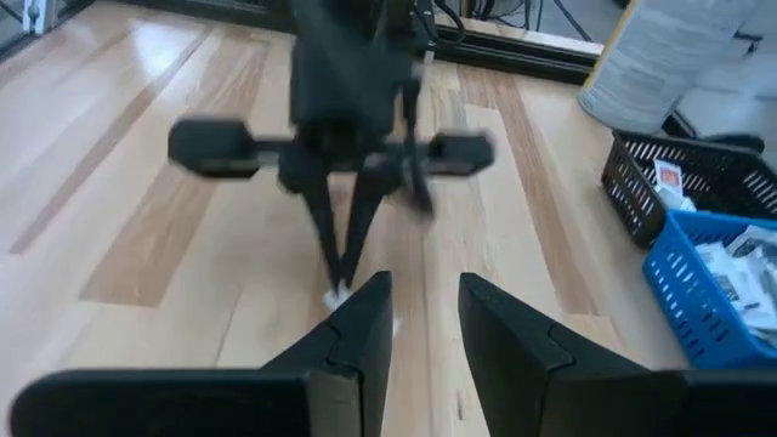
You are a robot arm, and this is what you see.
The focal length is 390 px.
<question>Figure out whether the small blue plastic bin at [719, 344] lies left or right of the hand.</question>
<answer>right</answer>
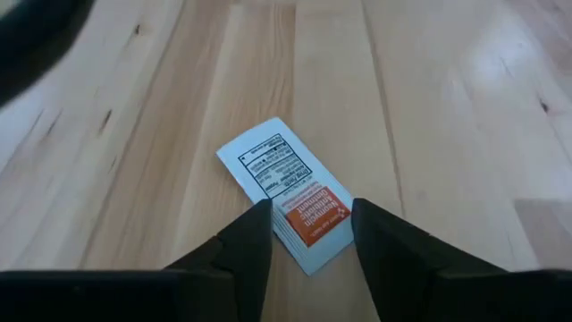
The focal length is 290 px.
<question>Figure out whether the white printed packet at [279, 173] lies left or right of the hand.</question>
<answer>left</answer>
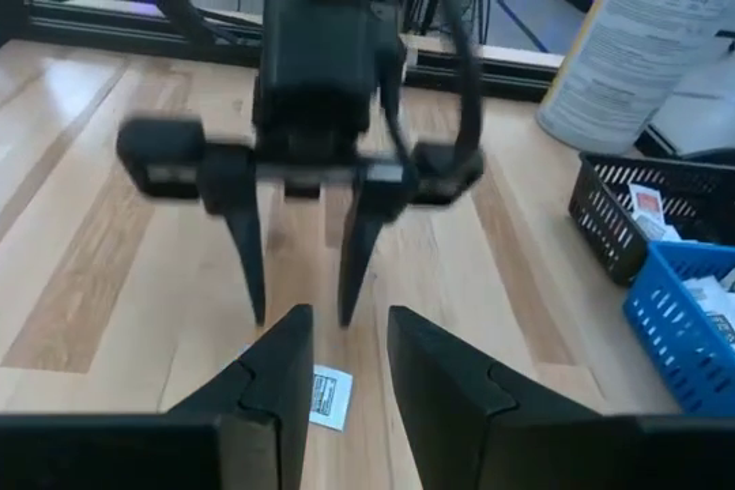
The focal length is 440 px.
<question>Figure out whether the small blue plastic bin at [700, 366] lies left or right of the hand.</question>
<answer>right</answer>
